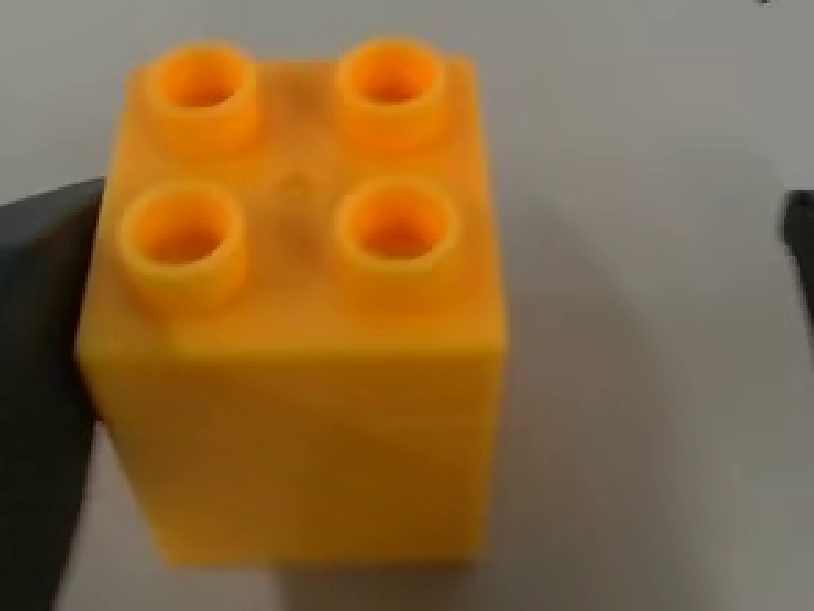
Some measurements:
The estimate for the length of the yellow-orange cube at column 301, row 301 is 2in.
